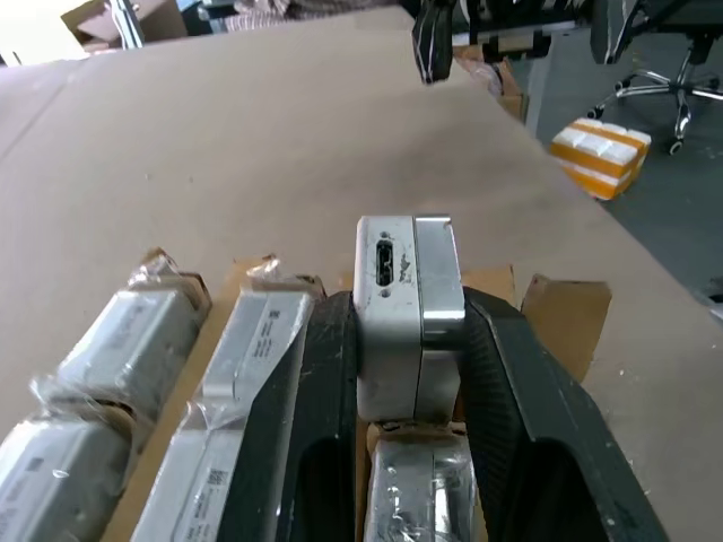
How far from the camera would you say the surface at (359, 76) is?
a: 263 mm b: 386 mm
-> b
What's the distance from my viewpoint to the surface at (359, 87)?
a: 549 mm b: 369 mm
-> b
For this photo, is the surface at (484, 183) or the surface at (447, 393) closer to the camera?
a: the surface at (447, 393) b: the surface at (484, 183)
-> a
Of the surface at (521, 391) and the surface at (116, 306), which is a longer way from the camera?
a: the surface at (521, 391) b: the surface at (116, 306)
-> b
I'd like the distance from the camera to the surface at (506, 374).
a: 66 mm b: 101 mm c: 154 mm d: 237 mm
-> a
